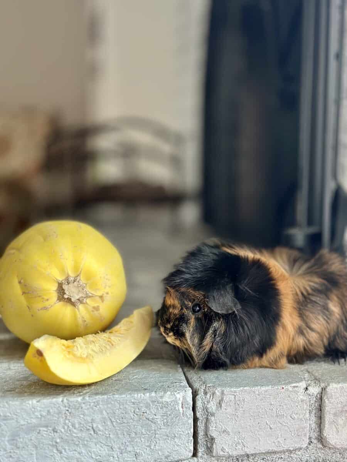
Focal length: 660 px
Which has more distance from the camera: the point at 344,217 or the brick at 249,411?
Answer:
the point at 344,217
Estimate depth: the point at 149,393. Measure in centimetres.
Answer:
56.9 centimetres
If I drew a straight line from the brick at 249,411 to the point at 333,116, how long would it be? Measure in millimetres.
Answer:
381 millimetres
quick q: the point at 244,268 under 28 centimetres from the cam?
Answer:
no
